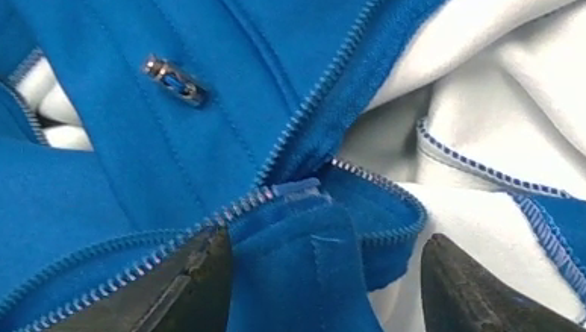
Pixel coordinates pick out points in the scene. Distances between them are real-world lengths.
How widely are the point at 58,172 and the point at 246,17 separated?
8.7cm

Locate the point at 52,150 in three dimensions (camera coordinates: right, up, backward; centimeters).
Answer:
(-8.6, 0.5, -24.2)

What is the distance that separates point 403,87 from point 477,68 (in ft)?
0.100

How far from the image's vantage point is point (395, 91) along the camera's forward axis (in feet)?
0.692

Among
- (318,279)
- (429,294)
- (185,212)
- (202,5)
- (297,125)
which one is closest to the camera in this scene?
(429,294)

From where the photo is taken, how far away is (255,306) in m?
0.154

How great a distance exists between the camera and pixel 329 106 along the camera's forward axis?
20.3 cm

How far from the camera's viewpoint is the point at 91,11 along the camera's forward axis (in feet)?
0.818

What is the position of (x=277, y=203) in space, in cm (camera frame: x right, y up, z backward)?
(-0.3, -0.9, -16.2)

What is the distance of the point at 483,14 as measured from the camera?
205 millimetres

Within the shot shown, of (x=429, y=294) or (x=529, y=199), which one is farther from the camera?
(x=529, y=199)

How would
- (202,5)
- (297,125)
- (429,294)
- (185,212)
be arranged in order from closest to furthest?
(429,294)
(297,125)
(185,212)
(202,5)

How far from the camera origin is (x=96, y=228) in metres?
0.229

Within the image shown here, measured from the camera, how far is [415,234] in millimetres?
198

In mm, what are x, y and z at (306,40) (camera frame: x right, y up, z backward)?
(5, 45, -234)

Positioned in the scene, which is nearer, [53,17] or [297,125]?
[297,125]

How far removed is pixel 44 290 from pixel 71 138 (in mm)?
90

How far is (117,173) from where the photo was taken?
0.747 feet

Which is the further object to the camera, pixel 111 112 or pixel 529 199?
pixel 111 112

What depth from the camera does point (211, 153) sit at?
228 millimetres

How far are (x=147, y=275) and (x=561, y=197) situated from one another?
0.461 ft

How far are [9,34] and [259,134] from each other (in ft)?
0.467

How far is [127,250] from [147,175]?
29mm
